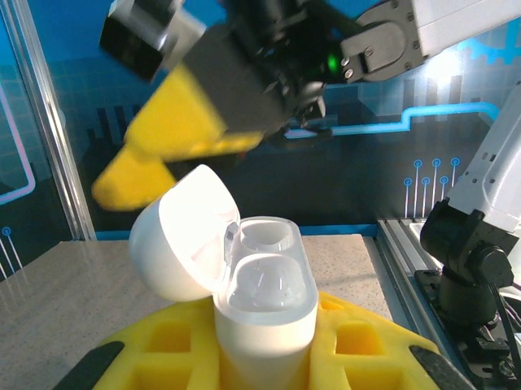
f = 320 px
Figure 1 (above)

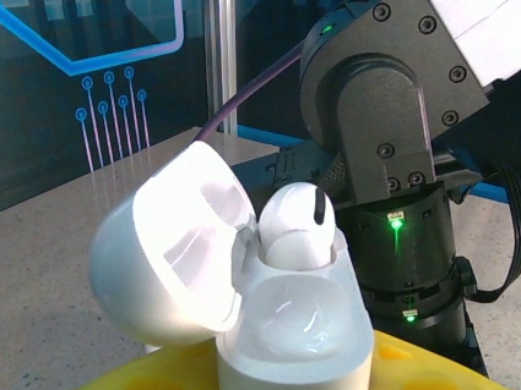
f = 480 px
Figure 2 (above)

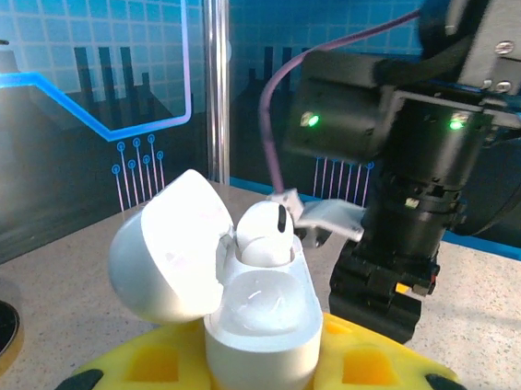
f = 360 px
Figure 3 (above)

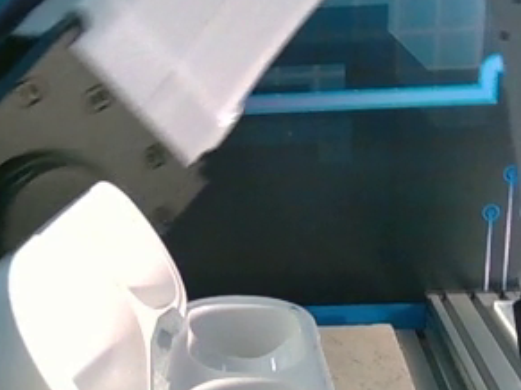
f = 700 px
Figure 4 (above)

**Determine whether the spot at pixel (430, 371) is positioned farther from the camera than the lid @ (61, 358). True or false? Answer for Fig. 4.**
True

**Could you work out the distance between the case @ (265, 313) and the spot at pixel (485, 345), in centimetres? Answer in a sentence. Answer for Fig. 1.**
The Euclidean distance from the case @ (265, 313) to the spot at pixel (485, 345) measures 40.9 centimetres.

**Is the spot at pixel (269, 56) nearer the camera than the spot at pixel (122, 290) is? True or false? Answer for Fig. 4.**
False

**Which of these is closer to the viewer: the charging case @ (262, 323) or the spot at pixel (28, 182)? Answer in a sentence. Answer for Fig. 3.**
The charging case @ (262, 323) and the spot at pixel (28, 182) differ in depth, and the closer of them is the charging case @ (262, 323).

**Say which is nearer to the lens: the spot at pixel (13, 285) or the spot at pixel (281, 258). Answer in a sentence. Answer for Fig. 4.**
The nearer to the camera, of the spot at pixel (13, 285) and the spot at pixel (281, 258), is the spot at pixel (13, 285).

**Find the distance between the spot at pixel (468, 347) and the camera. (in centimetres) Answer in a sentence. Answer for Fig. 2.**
The image puts the spot at pixel (468, 347) at a depth of 25.5 centimetres.

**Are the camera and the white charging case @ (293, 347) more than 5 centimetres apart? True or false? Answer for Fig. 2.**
True

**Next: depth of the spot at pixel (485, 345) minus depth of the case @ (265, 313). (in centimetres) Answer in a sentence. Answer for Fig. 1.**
The spot at pixel (485, 345) sits deeper in the scene than the case @ (265, 313), by 28.9 centimetres.

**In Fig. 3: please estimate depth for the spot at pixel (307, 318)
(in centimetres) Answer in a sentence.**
The spot at pixel (307, 318) has a depth from the camera of 6.3 centimetres.

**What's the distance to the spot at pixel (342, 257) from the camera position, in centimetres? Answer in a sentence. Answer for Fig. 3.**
The camera depth at the spot at pixel (342, 257) is 24.3 centimetres.

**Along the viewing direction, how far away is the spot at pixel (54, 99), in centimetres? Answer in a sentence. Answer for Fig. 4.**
The spot at pixel (54, 99) has a depth from the camera of 17.2 centimetres.

